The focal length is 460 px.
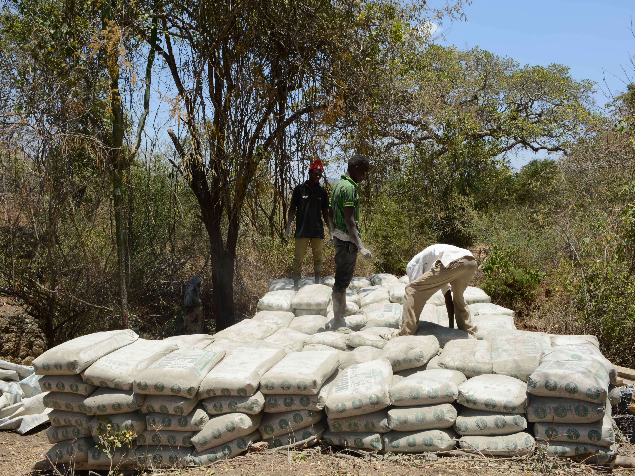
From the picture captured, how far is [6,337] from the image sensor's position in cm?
457

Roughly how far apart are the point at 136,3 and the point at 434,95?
5160 mm

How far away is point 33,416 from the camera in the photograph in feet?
13.3

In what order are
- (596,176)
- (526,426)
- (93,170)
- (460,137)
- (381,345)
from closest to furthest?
(526,426), (381,345), (93,170), (596,176), (460,137)

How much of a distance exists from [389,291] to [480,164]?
317 inches

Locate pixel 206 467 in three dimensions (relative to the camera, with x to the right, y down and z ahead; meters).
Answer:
(-0.71, 1.48, 2.95)

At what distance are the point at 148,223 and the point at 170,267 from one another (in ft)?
2.38

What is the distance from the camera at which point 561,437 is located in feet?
8.80

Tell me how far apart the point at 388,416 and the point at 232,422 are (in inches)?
39.3

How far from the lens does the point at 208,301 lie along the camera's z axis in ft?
23.5

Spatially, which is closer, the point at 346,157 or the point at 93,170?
the point at 93,170

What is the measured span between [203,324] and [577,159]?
664cm

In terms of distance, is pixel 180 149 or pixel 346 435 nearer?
pixel 346 435

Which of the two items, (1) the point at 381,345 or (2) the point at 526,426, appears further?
(1) the point at 381,345

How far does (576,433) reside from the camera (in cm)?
265

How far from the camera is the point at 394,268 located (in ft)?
29.3

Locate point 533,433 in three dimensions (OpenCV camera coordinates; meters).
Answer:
(1.31, 1.19, 2.81)

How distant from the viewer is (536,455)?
8.80 feet

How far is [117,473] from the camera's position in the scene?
3134 mm

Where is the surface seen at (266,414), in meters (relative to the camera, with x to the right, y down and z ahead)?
(-0.35, 1.21, 3.14)

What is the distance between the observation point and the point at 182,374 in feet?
9.92

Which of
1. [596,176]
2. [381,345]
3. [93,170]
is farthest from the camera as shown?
[596,176]

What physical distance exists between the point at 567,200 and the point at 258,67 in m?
5.27
